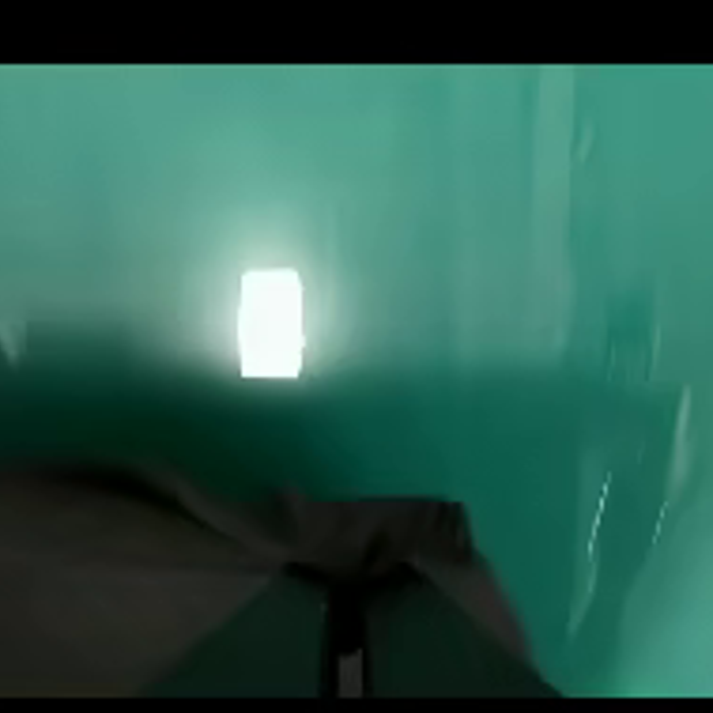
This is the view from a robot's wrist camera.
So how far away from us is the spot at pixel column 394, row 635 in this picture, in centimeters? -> 13.1 cm
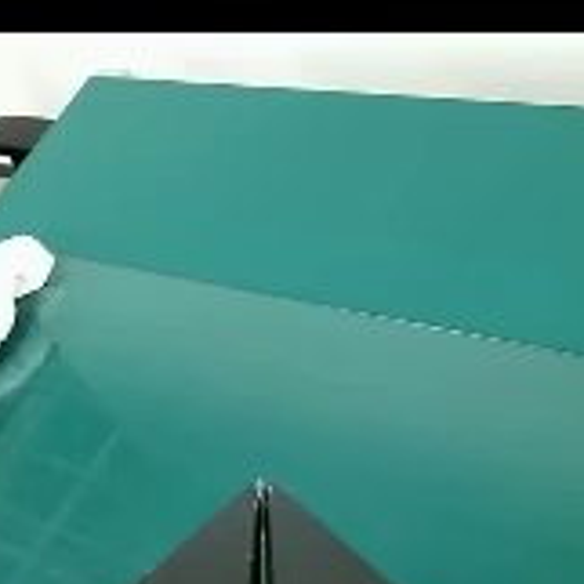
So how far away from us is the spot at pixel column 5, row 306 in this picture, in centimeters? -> 86.8 cm
